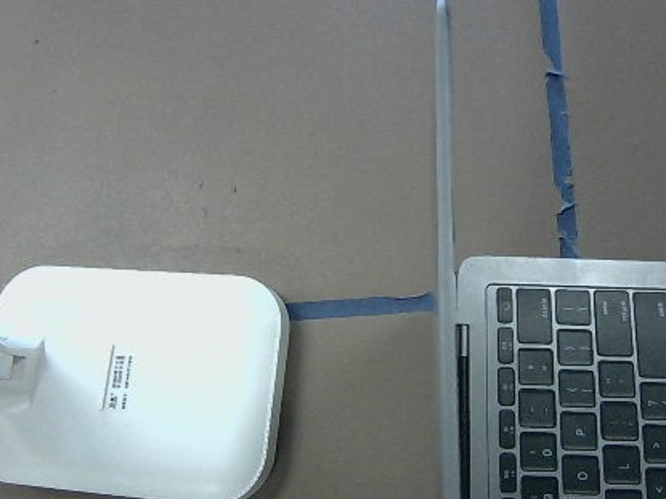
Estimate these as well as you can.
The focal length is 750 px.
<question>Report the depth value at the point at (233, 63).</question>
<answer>0.467 m.</answer>
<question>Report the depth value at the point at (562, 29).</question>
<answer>0.420 m.</answer>
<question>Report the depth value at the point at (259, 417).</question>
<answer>0.386 m.</answer>
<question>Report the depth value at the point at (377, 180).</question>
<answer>0.423 m.</answer>
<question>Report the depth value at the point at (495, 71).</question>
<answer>0.423 m.</answer>
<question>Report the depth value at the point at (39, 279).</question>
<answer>0.435 m.</answer>
